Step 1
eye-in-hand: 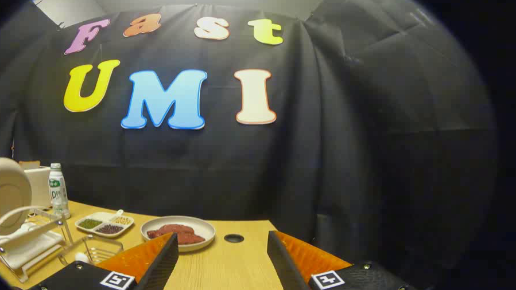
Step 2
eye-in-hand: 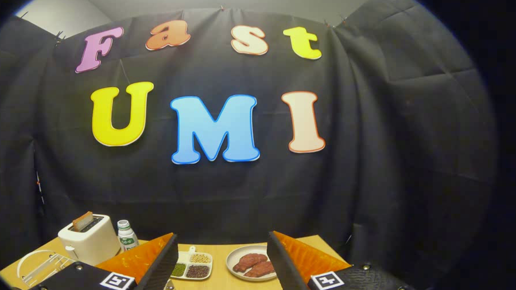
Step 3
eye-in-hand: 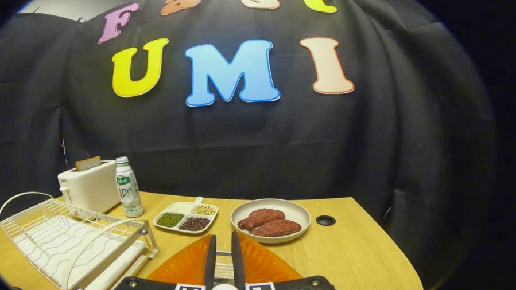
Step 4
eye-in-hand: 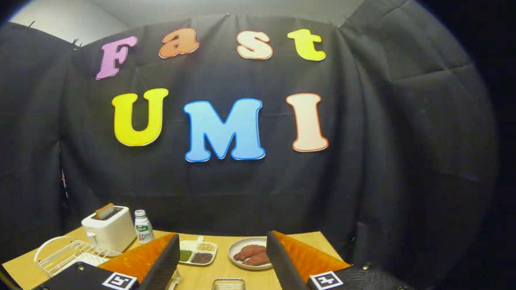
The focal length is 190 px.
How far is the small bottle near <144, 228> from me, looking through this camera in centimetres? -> Around 47.8 cm.
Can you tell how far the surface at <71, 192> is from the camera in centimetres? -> Around 63.4 cm.
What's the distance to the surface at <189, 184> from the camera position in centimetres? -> Around 76.5 cm.
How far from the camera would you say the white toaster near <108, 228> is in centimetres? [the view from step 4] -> Around 40.2 cm.
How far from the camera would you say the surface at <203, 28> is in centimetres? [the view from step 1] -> Around 76.9 cm.
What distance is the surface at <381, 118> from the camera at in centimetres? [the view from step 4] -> Around 75.3 cm.
